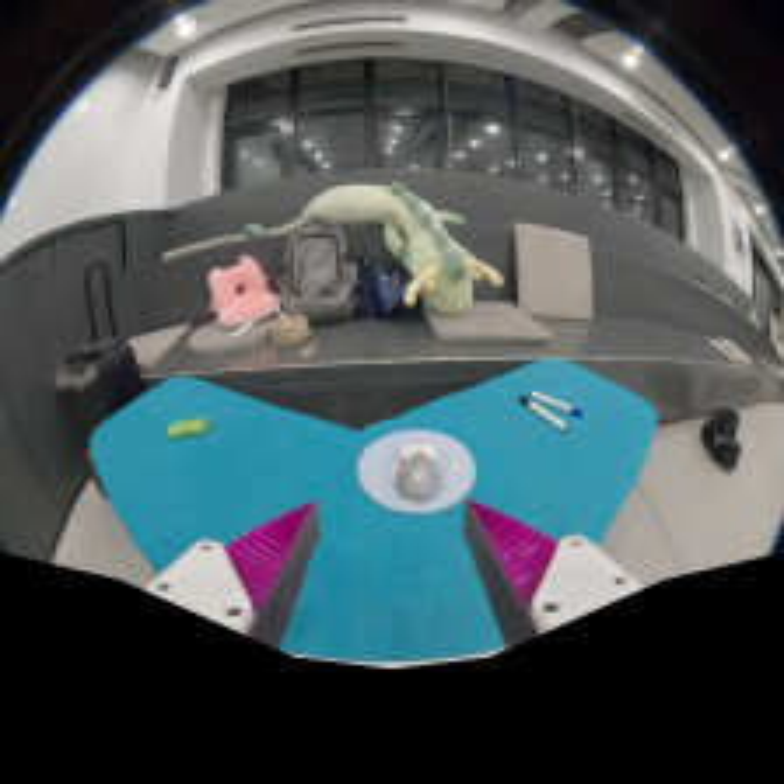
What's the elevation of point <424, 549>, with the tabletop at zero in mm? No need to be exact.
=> around 0 millimeters
